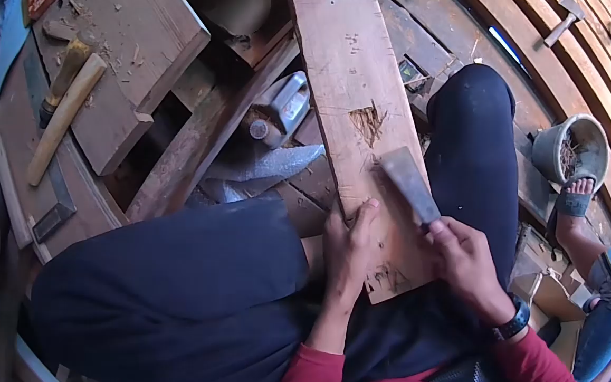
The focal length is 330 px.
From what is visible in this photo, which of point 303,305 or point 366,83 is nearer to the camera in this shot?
point 366,83

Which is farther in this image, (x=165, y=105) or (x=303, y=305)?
(x=165, y=105)

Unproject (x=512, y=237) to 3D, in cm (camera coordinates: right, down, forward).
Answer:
(29.4, 7.1, 39.7)

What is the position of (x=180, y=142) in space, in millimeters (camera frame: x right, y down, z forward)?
(-225, -82, 545)

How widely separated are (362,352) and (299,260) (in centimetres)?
15.2

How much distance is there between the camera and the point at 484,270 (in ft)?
1.06

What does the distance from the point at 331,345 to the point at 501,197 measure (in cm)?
30.0

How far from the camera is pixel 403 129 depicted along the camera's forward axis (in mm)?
388

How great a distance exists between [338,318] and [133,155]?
2.922 feet

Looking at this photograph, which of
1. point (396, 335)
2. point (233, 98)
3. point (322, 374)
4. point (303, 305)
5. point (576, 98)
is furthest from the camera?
point (576, 98)

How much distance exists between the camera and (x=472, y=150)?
384mm

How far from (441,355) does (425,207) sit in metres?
0.21

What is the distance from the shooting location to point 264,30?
0.44 metres

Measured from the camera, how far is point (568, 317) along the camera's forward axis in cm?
55.8

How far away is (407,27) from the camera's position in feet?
2.94

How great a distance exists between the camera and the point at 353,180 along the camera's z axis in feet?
1.29

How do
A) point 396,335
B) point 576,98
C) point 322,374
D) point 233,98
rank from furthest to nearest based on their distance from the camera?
point 576,98
point 233,98
point 396,335
point 322,374

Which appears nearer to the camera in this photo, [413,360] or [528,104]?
[413,360]

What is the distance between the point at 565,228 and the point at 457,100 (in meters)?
0.75

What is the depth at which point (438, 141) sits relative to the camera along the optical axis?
42.7cm

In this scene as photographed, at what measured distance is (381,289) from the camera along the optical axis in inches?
15.94

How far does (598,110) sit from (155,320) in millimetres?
1411

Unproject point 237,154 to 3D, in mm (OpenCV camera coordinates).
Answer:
(-196, -102, 917)
